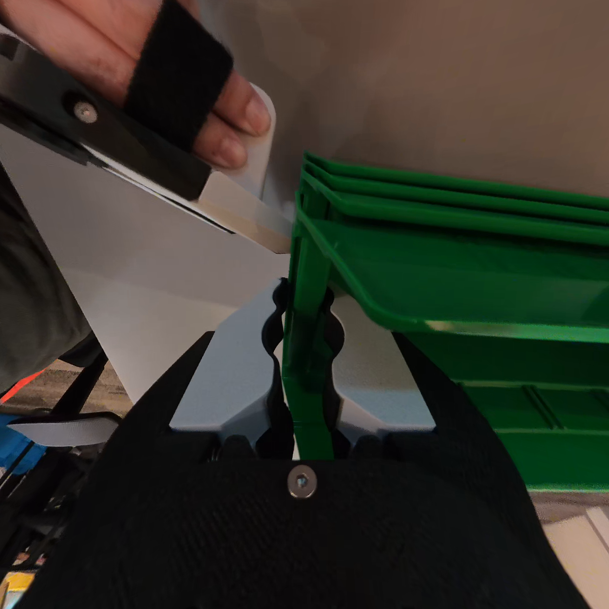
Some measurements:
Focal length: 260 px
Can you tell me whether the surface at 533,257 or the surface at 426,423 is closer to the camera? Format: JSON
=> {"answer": "surface at 426,423"}
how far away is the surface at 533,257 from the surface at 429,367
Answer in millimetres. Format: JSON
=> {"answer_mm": 57}
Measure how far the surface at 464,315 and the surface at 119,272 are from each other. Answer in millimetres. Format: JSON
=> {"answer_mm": 332}
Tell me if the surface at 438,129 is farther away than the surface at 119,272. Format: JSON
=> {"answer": false}
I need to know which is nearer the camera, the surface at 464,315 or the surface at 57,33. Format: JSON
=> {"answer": "surface at 464,315"}
